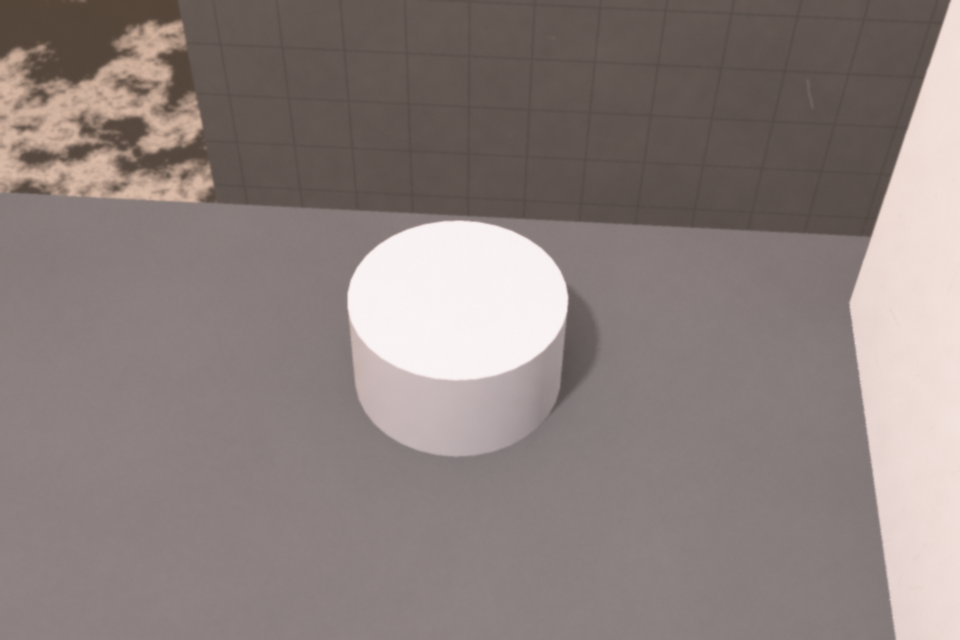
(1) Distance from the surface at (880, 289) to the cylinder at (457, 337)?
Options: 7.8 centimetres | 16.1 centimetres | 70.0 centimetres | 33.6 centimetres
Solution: 7.8 centimetres
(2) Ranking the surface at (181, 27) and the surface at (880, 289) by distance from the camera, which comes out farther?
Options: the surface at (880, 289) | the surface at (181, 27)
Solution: the surface at (181, 27)
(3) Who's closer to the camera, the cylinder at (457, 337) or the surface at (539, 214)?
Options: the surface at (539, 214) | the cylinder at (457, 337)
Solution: the cylinder at (457, 337)
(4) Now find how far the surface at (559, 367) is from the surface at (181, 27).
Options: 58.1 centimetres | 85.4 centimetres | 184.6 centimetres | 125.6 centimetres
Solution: 125.6 centimetres
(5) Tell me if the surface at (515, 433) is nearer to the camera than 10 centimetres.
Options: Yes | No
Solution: No
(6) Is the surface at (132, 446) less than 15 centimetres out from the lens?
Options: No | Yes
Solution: No
